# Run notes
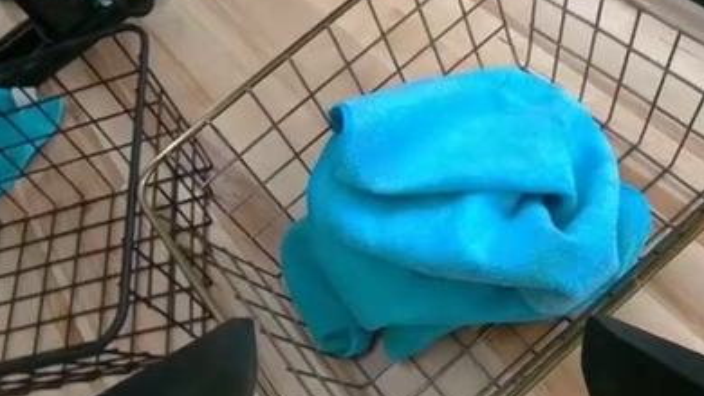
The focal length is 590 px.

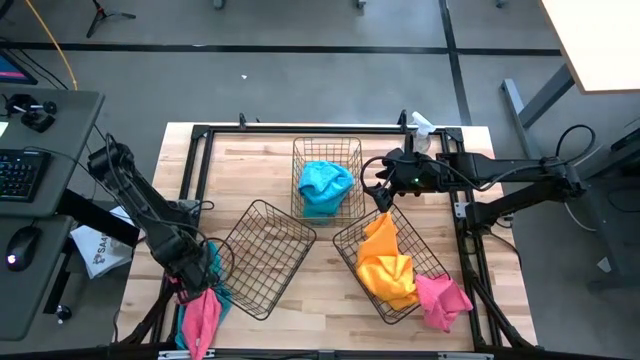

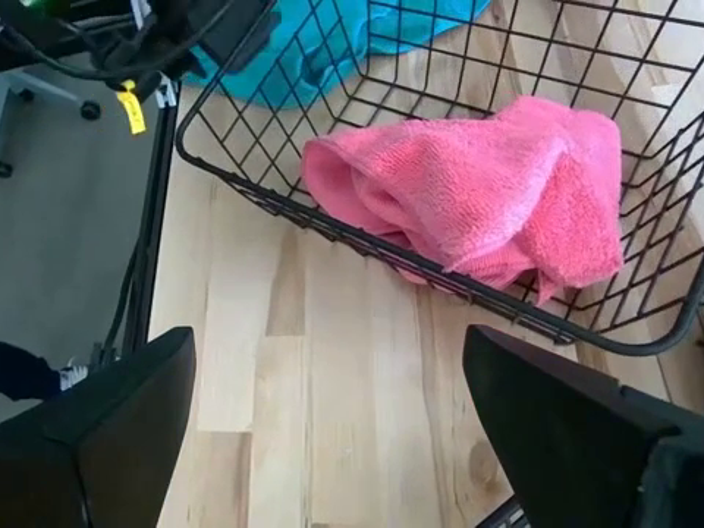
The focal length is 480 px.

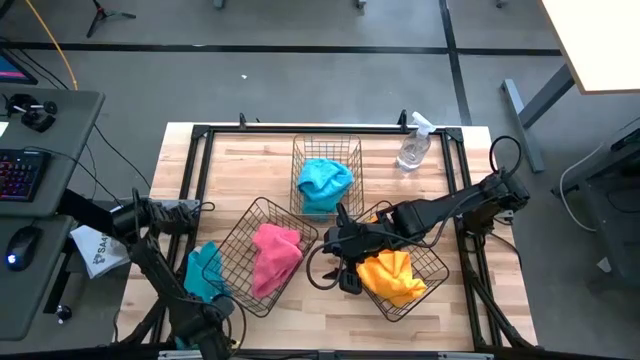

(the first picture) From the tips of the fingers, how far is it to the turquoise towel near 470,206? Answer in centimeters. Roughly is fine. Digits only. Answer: 20
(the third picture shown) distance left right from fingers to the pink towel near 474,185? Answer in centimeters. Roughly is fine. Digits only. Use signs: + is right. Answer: +9
